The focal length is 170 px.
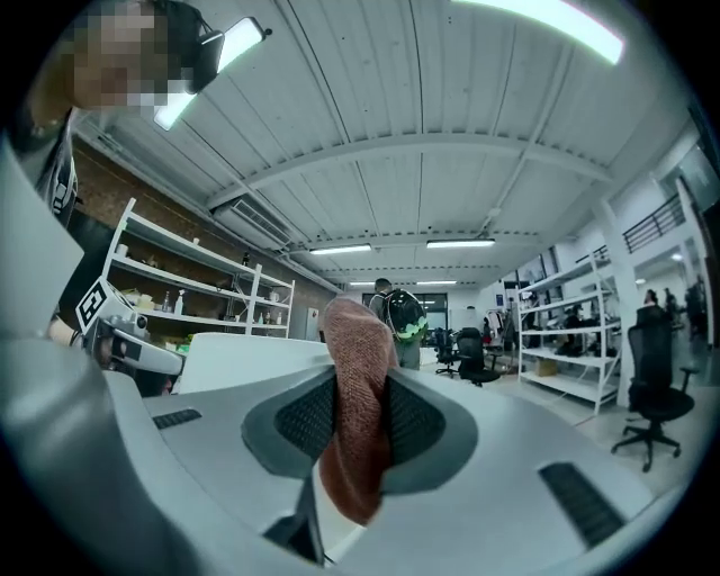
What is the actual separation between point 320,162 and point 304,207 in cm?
113.6

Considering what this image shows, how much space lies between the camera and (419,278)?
4478mm

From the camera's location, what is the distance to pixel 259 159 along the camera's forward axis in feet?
5.12

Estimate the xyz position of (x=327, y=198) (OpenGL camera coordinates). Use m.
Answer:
(-0.483, 1.279, -2.296)

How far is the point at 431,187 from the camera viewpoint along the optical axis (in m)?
1.90

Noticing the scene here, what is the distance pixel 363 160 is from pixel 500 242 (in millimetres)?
2660

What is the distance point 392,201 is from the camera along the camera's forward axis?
2.26m

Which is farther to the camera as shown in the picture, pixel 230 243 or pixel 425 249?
pixel 425 249

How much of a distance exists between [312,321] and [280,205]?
2.74 metres

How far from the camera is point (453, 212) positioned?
226.6 centimetres

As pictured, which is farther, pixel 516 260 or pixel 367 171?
pixel 516 260

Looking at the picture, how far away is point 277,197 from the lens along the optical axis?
224.8 cm

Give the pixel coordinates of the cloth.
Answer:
(358, 404)

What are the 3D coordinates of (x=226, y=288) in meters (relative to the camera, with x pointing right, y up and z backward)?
(-2.298, -0.041, -2.469)

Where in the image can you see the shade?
(243, 363)

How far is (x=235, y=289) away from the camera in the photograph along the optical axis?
2.55 meters

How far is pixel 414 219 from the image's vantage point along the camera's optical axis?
2.60m

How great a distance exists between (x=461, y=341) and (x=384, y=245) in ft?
6.95
